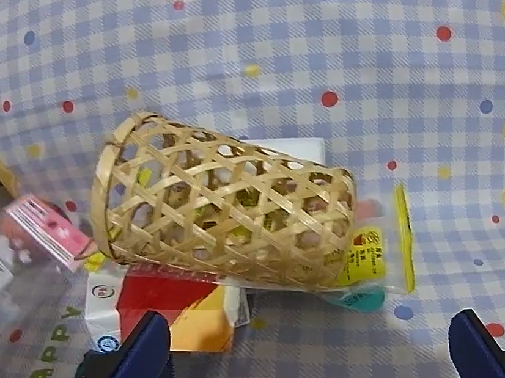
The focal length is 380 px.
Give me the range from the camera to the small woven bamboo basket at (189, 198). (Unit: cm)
The camera is 17.8 cm from the small woven bamboo basket at (189, 198).
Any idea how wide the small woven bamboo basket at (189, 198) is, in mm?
I'd put it at 75 mm.
